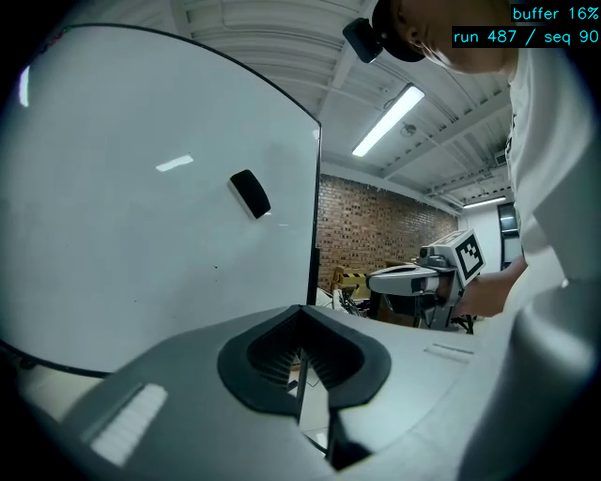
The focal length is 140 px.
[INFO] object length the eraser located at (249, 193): 11.3 cm
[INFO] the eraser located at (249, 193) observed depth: 30.5 cm
